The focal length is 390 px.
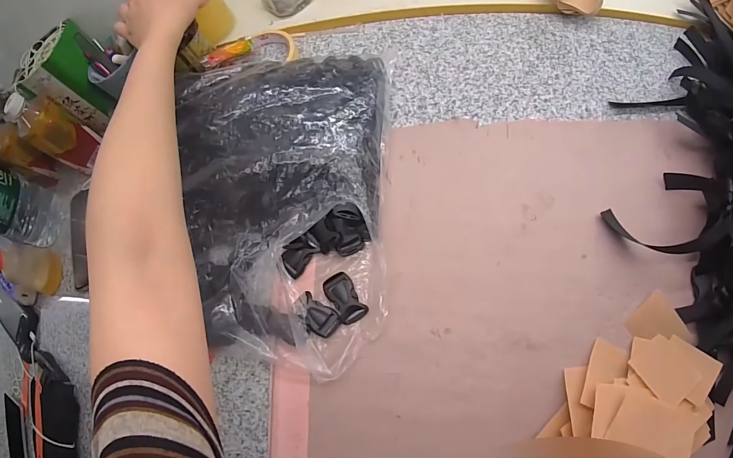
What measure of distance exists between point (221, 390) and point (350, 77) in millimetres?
343

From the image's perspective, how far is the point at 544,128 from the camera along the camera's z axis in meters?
0.366

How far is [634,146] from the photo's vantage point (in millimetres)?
342

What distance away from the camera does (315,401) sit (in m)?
0.334

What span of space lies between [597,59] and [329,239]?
0.386 metres

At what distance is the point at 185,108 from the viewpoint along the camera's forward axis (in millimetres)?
382

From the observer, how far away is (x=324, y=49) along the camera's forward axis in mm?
442

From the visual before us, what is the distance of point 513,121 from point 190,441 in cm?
39.3

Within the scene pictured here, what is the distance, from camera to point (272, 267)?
1.196 ft

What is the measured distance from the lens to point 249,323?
340 millimetres

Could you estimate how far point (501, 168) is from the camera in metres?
0.365

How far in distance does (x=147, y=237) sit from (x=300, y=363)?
170 millimetres

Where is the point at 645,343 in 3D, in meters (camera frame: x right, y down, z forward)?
(0.261, 0.108, 0.280)

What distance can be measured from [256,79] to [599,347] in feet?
1.407

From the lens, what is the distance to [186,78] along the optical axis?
1.279 ft

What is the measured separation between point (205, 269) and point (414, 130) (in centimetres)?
25.2

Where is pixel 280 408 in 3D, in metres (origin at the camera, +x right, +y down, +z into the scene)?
(-0.083, 0.172, 0.335)

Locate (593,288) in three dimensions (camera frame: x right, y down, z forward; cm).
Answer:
(21.5, 5.6, 31.7)
